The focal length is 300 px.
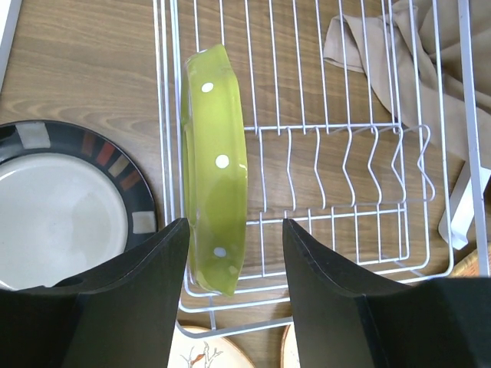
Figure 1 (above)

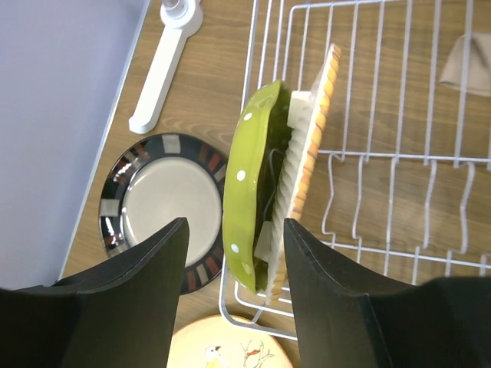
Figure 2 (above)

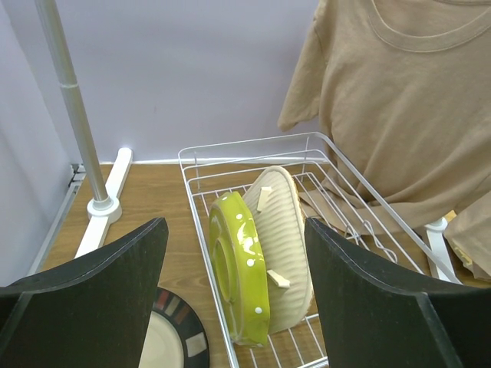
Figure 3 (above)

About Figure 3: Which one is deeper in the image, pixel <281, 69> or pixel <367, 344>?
pixel <281, 69>
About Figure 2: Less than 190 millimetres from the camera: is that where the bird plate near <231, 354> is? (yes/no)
no
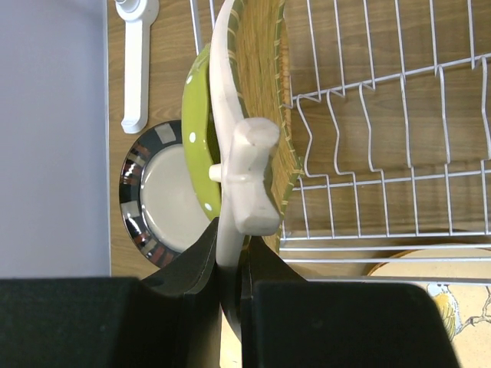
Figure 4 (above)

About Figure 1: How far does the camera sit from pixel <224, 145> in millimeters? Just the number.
156
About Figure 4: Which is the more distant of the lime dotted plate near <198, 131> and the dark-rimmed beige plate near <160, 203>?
dark-rimmed beige plate
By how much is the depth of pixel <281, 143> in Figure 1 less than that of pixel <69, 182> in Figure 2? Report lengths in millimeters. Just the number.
121
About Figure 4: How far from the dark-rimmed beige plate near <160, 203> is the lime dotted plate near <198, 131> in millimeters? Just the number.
279
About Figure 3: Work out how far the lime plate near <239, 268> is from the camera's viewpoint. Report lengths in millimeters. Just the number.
295
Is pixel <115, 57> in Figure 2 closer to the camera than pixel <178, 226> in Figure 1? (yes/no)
no
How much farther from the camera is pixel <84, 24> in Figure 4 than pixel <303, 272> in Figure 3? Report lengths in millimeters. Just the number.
184
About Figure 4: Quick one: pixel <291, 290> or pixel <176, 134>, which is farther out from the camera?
pixel <176, 134>
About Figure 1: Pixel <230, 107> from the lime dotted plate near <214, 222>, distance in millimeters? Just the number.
62
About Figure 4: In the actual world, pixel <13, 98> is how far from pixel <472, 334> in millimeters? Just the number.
635
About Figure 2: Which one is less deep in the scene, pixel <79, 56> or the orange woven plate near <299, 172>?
orange woven plate near <299, 172>
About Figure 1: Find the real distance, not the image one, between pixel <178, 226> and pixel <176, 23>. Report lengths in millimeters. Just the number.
311
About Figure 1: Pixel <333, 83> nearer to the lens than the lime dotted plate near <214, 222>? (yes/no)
no
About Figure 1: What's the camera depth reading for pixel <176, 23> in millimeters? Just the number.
352
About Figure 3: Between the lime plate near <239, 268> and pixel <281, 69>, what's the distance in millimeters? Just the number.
463
